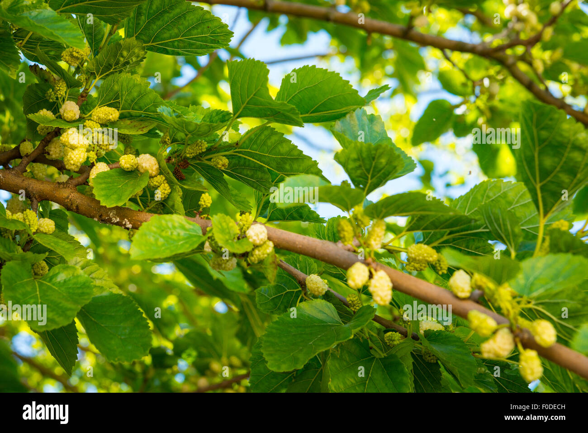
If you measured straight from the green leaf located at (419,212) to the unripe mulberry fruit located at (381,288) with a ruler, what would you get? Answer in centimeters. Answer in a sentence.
The direct distance between the green leaf located at (419,212) and the unripe mulberry fruit located at (381,288) works out to 5.4 centimeters.
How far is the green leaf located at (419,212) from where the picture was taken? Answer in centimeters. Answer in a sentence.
The green leaf located at (419,212) lies at roughly 38.0 centimeters from the camera.
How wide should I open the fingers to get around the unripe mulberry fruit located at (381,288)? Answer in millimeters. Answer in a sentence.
To grasp the unripe mulberry fruit located at (381,288), the gripper must open about 13 millimeters.
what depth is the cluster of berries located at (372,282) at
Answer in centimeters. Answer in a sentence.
The range from the camera to the cluster of berries located at (372,282) is 36.5 centimeters.
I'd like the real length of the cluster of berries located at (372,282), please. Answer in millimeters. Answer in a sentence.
Lengthwise, the cluster of berries located at (372,282) comes in at around 30 millimeters.
